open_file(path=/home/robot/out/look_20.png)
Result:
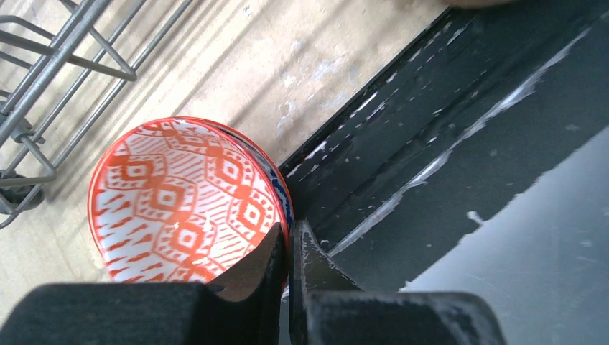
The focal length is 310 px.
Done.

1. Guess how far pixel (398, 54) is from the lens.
203 mm.
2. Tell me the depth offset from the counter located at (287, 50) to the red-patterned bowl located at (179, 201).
-31 mm.
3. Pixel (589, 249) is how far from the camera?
186 mm.
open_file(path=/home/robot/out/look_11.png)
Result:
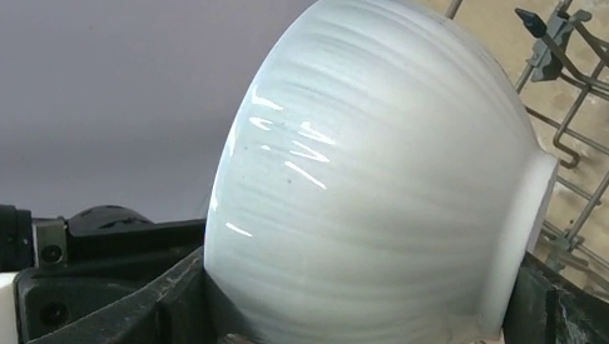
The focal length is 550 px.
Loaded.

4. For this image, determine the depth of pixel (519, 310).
115 mm.
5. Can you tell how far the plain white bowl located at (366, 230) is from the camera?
113 mm.
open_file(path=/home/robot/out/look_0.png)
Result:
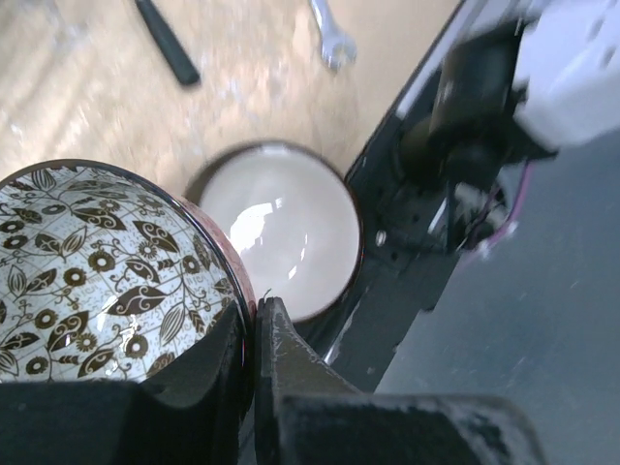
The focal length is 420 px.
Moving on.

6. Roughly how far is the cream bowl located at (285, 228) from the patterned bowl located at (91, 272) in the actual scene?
148 mm.
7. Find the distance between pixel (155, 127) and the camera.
323 mm.
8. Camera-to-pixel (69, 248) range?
160 mm.
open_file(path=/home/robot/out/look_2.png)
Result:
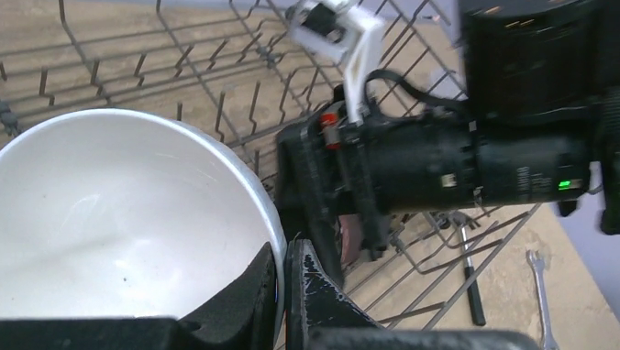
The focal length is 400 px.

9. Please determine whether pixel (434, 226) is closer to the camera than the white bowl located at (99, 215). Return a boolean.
False
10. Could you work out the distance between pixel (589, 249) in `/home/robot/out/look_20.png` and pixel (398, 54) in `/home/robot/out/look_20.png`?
169 mm.
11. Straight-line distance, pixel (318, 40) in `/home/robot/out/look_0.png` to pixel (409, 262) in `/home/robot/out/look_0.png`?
215 mm.
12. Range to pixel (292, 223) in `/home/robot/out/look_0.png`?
295 mm.
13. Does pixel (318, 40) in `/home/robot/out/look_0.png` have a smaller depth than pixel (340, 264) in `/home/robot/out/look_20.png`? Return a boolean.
False
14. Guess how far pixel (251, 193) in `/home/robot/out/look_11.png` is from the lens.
118 mm.
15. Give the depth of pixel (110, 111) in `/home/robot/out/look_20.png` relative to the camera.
241 mm.
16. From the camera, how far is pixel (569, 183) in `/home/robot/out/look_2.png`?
192 mm.
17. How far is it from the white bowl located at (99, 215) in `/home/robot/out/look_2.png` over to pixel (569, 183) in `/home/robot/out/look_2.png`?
218 mm.
